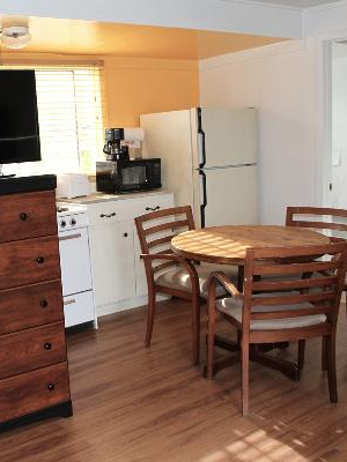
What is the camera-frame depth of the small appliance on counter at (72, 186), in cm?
462.9
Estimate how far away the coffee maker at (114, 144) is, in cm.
482.4
